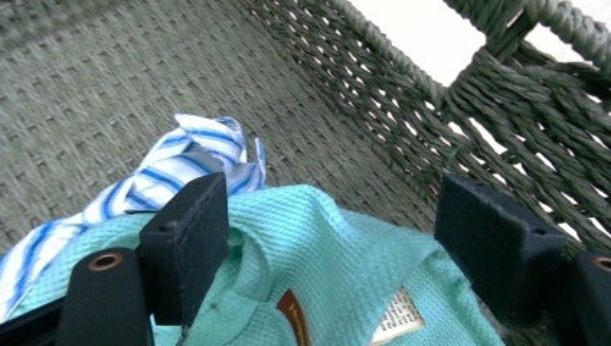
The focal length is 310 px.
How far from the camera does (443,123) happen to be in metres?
0.129

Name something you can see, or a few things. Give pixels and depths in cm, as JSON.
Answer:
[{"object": "striped cloth", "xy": [179, 163], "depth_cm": 13.7}, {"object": "teal cloth", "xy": [339, 265], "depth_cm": 12.1}]

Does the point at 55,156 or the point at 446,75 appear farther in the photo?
the point at 446,75

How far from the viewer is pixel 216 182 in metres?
0.089

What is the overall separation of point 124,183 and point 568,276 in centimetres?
14.9

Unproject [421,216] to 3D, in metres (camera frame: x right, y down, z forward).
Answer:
(0.064, 0.024, 0.174)

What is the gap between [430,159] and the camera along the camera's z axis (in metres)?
0.152

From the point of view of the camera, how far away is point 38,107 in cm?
18.0

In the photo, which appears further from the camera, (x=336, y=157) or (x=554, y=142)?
(x=336, y=157)

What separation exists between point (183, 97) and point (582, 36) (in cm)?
18.2

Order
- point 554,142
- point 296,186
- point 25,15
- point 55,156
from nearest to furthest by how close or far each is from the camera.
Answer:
1. point 554,142
2. point 296,186
3. point 55,156
4. point 25,15

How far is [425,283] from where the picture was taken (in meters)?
0.147

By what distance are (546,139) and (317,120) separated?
0.118 metres

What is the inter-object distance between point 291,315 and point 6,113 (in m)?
0.196

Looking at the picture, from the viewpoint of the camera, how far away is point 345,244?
0.122 metres

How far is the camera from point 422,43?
8.84 inches

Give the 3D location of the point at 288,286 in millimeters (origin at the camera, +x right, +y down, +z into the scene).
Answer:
(-7, 49, 136)

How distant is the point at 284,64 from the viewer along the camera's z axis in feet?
0.669
